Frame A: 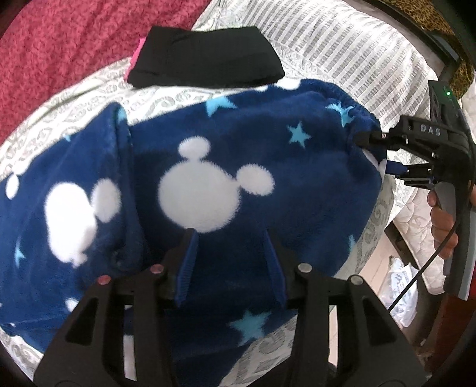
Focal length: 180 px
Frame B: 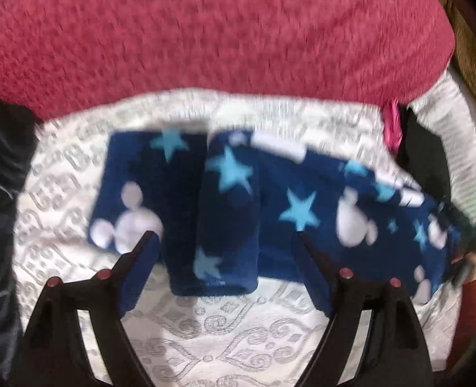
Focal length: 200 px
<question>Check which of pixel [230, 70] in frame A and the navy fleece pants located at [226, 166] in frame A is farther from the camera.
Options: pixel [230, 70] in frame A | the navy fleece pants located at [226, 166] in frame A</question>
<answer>pixel [230, 70] in frame A</answer>
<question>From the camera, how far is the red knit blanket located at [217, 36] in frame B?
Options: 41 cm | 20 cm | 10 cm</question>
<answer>20 cm</answer>
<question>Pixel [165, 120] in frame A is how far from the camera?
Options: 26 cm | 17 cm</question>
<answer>17 cm</answer>
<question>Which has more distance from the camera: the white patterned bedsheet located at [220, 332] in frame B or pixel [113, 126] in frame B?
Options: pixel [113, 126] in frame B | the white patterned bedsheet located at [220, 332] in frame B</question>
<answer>pixel [113, 126] in frame B</answer>
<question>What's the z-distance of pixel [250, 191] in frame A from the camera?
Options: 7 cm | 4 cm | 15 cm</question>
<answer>15 cm</answer>
